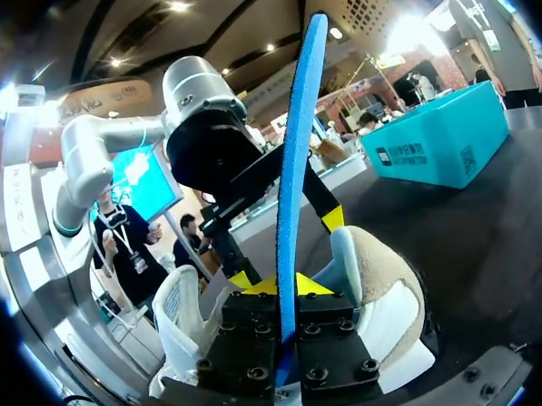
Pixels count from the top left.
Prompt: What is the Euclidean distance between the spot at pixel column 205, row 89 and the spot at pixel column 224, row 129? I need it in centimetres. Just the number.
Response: 11.9

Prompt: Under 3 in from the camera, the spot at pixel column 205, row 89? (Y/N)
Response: N.

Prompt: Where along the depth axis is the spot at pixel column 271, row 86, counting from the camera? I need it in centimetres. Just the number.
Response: 570.7

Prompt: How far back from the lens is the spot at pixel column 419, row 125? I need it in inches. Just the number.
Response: 9.2

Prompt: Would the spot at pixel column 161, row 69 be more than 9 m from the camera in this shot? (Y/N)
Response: N.

